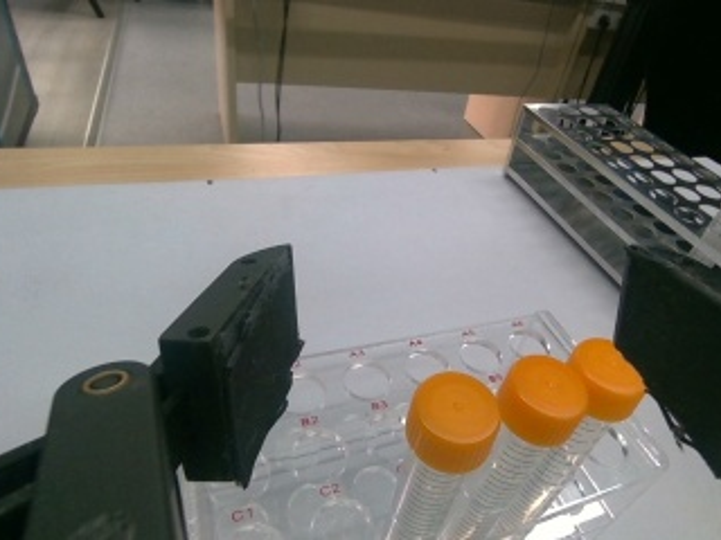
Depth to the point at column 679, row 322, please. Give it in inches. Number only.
3.1
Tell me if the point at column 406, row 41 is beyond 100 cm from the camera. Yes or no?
Yes
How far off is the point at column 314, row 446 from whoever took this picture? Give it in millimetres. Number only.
156
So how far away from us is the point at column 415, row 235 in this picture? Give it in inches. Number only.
14.7
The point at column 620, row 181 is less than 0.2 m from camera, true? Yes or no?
No
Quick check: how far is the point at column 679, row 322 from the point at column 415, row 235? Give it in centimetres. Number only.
29.8
